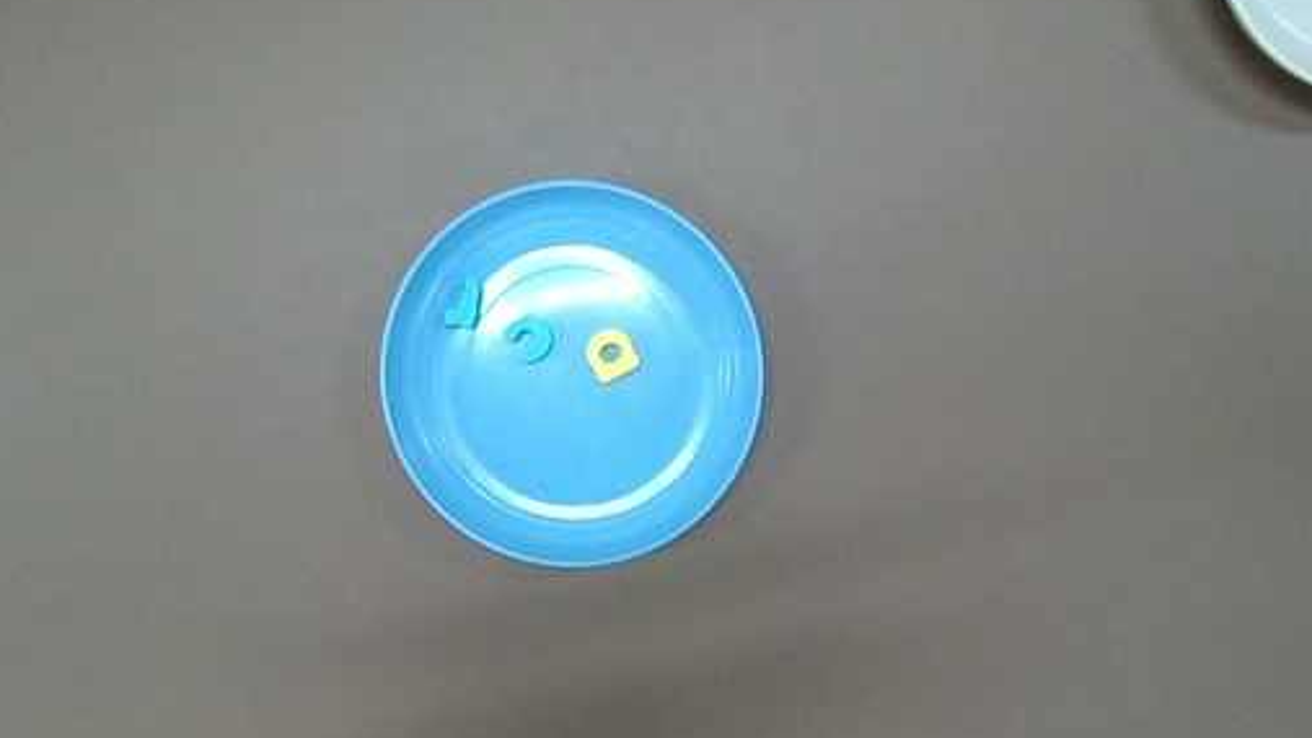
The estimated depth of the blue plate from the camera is 53.7 centimetres.
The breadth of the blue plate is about 19.9 centimetres.
